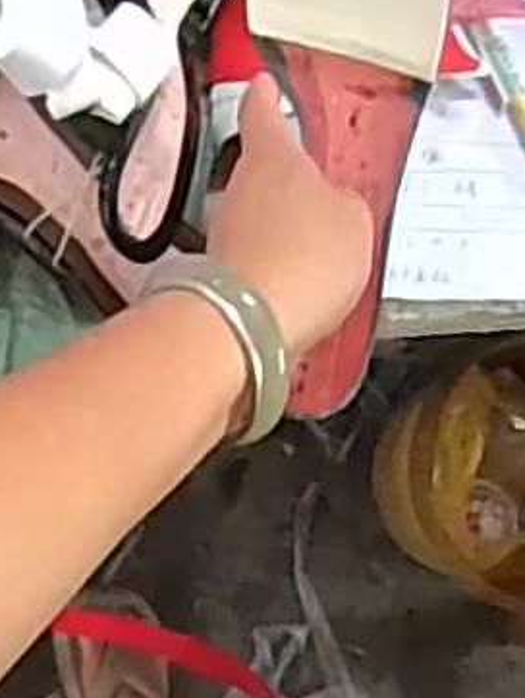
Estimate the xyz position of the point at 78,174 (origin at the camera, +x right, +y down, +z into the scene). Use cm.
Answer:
(-8.2, -7.6, 52.8)

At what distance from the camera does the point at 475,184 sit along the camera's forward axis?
0.601 metres

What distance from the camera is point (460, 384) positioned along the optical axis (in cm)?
110.7

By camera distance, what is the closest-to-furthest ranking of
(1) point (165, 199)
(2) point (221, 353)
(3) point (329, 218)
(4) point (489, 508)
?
(2) point (221, 353) < (3) point (329, 218) < (1) point (165, 199) < (4) point (489, 508)

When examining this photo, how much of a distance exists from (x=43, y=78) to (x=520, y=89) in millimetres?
259

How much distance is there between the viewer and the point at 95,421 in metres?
0.345

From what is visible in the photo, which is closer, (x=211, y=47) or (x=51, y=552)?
(x=51, y=552)

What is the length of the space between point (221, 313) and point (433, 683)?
1.030 metres

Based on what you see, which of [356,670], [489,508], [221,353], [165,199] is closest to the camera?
[221,353]

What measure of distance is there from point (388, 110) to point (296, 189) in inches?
4.19

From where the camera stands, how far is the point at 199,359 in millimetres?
389

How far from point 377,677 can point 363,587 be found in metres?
0.107

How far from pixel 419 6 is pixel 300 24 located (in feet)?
0.168

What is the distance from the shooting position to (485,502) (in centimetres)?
116.5

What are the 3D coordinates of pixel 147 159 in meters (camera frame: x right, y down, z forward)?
(-0.049, -0.080, 0.511)

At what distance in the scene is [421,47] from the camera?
0.528 metres

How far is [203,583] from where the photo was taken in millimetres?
1304

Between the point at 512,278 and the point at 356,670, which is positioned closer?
the point at 512,278

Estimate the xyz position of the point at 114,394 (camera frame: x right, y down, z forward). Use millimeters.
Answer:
(-45, 14, 354)

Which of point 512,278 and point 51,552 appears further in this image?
point 512,278

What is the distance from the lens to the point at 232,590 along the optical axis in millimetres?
1305

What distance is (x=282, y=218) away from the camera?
1.458ft
